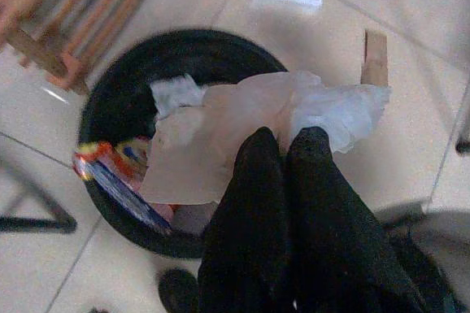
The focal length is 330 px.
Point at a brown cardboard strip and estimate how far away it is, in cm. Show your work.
Position in the image: (374, 57)
Opposite edges: (363, 57), (387, 58)
Apparent span = sqrt((387 - 363)^2 + (58 - 57)^2) = 24 px
Real span ≈ 5.6 cm
Distance = focal length * real span / apparent span = 330 * 5.6 / 24 = 77.0 cm
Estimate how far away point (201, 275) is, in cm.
6.3
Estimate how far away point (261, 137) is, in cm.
8.2
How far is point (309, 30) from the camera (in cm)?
71.1
